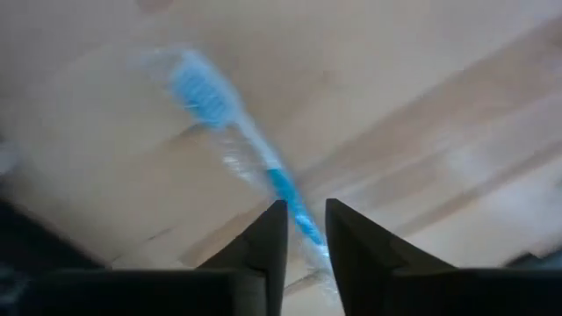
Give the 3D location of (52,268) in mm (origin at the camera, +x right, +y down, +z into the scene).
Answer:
(-107, 50, 131)

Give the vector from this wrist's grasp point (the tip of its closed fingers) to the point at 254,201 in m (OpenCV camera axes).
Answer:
(-0.026, 0.004, 0.049)

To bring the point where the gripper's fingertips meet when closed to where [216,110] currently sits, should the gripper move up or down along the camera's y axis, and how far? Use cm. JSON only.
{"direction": "up", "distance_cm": 4.1}

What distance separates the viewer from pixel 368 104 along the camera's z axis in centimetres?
14.5

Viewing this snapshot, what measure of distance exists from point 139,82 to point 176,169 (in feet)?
0.14

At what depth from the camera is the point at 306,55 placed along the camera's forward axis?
0.409ft

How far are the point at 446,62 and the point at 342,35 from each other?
2.40 inches

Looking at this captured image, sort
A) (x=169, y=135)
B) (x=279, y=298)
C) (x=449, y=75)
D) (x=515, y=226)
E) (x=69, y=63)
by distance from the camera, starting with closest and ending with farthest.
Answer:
(x=279, y=298) → (x=69, y=63) → (x=169, y=135) → (x=449, y=75) → (x=515, y=226)

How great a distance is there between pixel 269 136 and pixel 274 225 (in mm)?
68

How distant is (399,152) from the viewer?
167 millimetres

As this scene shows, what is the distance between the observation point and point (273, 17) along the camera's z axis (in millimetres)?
114

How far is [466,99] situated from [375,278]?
0.14m

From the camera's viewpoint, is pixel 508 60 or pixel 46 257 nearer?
pixel 46 257

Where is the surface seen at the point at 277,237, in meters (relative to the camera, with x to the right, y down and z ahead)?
(-0.001, 0.020, 0.073)

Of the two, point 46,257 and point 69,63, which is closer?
point 69,63

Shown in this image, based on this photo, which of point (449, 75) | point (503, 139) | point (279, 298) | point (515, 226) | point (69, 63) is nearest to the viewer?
point (279, 298)

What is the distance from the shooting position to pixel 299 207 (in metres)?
0.17

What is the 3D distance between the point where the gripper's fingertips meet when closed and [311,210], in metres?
0.07

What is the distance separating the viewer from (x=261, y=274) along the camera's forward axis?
5.0cm

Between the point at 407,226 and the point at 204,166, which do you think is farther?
the point at 407,226

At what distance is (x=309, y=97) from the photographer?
135 millimetres

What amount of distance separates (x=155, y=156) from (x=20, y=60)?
0.06m

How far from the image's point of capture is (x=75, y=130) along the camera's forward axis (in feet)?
0.38

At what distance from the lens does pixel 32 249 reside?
0.413 feet

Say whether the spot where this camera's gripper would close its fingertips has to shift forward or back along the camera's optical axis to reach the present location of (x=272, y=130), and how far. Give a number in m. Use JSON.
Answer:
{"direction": "forward", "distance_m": 0.030}

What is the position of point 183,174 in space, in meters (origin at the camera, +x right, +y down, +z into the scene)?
(-0.049, 0.007, 0.139)

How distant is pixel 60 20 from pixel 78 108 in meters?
0.03
